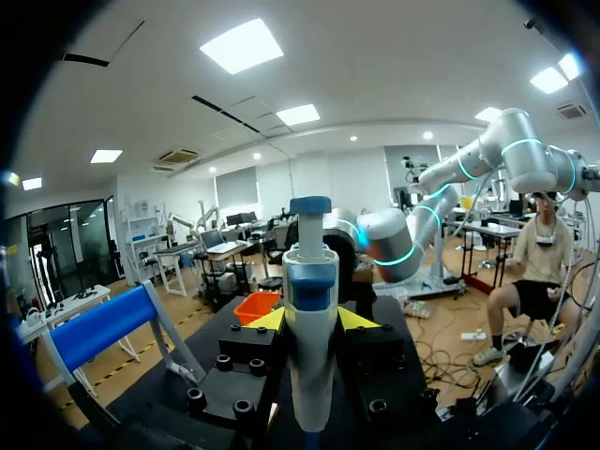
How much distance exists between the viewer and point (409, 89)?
1944 mm

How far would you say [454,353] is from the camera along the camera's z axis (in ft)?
3.195

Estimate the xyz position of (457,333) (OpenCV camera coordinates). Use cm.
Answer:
(124.6, 82.7, 116.9)

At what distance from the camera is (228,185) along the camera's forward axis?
564.6 centimetres

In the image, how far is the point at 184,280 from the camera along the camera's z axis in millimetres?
3371

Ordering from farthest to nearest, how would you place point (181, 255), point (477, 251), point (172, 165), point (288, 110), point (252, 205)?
point (252, 205) > point (181, 255) > point (172, 165) > point (477, 251) > point (288, 110)

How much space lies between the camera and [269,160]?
201.75 inches

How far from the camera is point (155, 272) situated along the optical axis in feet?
11.163

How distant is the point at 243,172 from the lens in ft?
18.043

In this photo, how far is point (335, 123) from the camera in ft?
10.849

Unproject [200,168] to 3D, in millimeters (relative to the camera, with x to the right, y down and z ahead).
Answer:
(-2782, -1696, 4323)

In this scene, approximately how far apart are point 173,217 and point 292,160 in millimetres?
3734

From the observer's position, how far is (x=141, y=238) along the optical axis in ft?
10.605

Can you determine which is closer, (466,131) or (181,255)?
(466,131)

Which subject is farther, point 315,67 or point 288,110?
point 288,110

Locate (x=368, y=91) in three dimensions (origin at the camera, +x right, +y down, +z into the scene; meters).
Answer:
(0.814, -1.965, 2.118)

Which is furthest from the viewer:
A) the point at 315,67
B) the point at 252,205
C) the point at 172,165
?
the point at 252,205

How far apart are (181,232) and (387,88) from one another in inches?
214.44

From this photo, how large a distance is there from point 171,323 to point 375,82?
2.876 meters

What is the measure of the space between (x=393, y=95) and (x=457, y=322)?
2941 millimetres

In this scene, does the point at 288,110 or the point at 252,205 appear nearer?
the point at 288,110

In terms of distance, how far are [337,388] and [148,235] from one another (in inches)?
201.02

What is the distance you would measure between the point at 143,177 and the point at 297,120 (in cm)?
397.2
